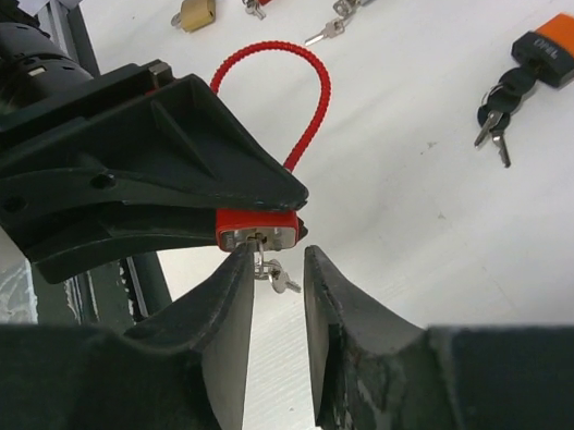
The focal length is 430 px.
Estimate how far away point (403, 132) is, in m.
0.352
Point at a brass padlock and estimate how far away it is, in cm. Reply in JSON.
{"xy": [197, 11], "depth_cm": 50.4}
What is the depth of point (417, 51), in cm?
37.3
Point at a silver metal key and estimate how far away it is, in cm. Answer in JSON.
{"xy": [253, 7], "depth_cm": 48.1}
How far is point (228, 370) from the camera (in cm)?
7.7
